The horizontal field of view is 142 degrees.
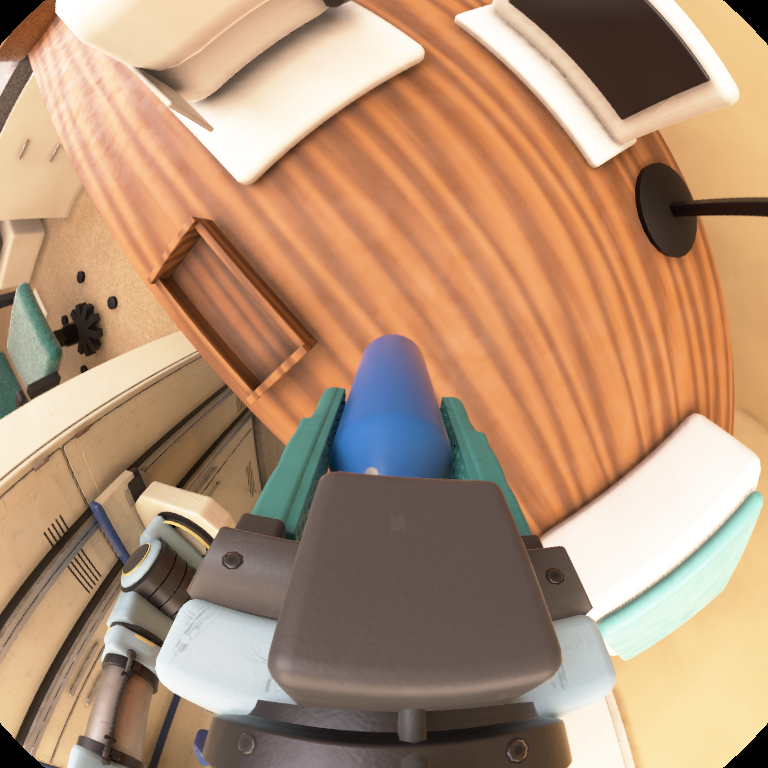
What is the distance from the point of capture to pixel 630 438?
43.7 centimetres

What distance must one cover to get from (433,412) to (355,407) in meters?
0.033

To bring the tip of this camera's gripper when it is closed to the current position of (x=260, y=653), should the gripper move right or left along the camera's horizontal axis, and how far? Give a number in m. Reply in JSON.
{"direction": "left", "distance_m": 0.024}

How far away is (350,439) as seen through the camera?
0.111 metres

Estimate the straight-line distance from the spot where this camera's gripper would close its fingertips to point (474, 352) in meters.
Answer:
0.257

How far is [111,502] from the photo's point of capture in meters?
0.341

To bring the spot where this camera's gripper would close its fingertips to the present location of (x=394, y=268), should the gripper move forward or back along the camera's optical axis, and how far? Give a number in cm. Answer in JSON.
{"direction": "forward", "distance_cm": 18.9}

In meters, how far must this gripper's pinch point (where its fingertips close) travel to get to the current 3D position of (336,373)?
0.251

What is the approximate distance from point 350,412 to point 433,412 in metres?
0.035

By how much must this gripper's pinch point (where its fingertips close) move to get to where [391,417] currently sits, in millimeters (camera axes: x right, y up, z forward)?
(-2, 0, -56)

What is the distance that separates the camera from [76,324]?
1086 mm

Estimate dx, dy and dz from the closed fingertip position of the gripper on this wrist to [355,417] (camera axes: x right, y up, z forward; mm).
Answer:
(-16, -1, -48)

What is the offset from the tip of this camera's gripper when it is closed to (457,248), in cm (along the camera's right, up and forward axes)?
(8.5, 17.8, 17.7)

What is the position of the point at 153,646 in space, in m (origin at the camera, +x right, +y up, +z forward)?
(-0.279, -0.318, 0.199)

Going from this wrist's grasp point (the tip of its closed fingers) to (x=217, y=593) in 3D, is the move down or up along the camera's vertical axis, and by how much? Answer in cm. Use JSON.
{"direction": "down", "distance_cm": 2.7}

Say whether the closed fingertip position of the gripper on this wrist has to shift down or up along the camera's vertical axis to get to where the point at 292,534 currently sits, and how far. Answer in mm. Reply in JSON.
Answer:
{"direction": "down", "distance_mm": 28}

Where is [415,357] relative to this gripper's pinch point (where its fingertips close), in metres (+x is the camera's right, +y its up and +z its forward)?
(0.015, 0.029, 0.029)

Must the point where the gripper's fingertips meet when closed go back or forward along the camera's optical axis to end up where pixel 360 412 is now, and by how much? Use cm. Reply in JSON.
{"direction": "back", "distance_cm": 4.7}

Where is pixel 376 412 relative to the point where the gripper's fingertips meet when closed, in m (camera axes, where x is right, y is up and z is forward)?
(-0.008, 0.001, -0.052)

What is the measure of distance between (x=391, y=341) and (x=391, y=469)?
0.437 ft
